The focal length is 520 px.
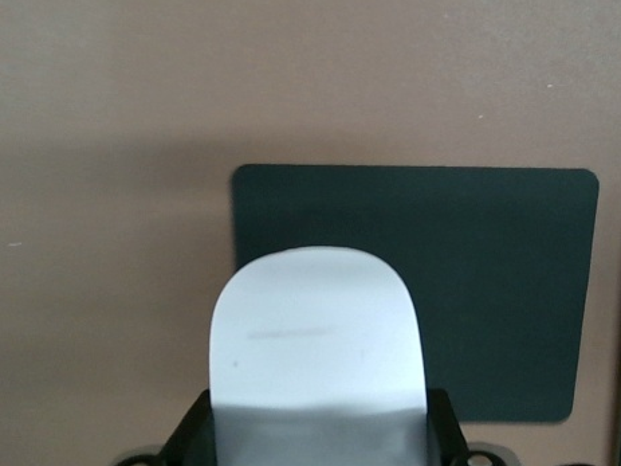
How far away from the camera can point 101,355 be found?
1.113 ft

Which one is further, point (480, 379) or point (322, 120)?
point (480, 379)

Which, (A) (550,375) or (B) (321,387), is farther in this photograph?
(A) (550,375)

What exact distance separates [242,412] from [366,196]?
0.541ft

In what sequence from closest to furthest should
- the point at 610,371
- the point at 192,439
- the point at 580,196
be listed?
the point at 192,439 → the point at 580,196 → the point at 610,371

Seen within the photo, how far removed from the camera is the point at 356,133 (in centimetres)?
28.3

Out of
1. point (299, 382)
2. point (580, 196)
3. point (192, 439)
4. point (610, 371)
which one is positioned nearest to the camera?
point (192, 439)

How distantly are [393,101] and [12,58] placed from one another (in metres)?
0.21

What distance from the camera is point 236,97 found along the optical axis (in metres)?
0.28

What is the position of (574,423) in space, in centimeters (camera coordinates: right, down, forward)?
(17.0, 12.3, 32.3)

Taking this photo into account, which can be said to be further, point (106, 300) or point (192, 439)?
point (106, 300)

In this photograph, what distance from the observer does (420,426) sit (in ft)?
0.49

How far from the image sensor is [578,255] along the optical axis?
291 mm

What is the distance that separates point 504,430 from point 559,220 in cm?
14.2

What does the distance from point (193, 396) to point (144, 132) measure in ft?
0.55

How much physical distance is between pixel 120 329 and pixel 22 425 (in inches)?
3.96

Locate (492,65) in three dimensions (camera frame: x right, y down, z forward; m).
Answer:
(0.097, -0.089, 0.265)

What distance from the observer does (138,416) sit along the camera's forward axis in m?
0.35

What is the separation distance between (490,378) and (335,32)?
0.736 ft

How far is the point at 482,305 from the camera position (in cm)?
30.5

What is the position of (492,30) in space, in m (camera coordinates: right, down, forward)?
(0.095, -0.106, 0.260)

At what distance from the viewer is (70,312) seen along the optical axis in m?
0.33

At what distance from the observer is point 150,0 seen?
0.900 ft
